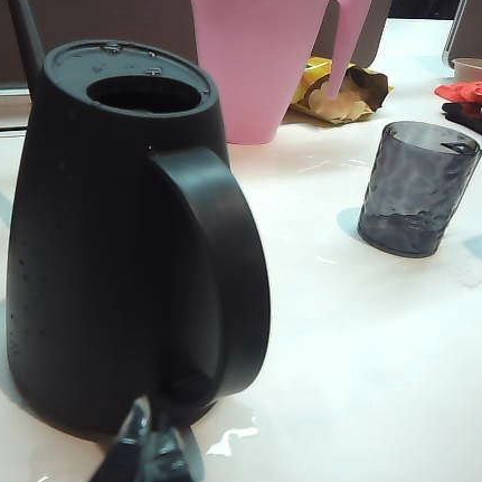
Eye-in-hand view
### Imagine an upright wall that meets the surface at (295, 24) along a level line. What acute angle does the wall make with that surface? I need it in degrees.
11

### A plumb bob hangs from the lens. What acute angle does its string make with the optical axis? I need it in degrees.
58

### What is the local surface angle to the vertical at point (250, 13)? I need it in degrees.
11

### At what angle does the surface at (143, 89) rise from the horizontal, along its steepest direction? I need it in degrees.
64

